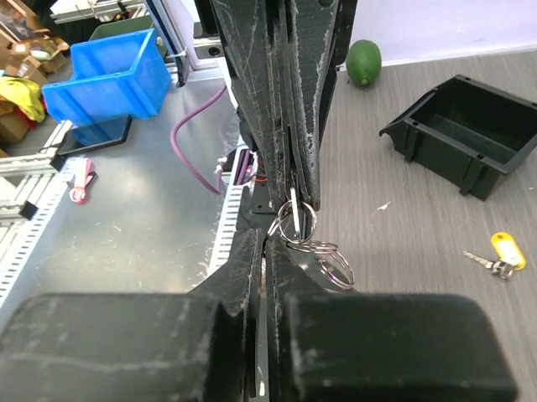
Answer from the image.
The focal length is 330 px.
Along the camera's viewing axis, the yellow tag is 38.7 cm out.
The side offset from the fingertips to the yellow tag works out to 27.9 cm to the right.
